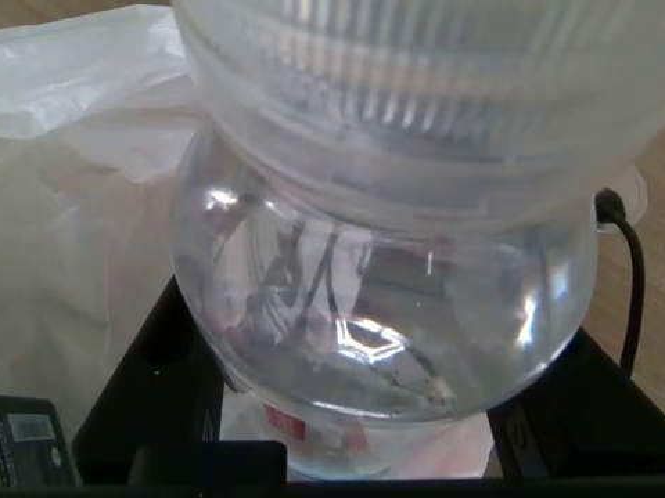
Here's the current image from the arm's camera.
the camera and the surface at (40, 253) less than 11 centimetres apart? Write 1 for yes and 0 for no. 0
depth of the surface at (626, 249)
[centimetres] Approximately 28 centimetres.
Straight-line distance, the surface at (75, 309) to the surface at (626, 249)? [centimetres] approx 31 centimetres
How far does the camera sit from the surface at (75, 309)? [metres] About 0.20 metres.
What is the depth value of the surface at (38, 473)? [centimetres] About 16 centimetres.
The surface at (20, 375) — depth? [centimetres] It's 20 centimetres away.
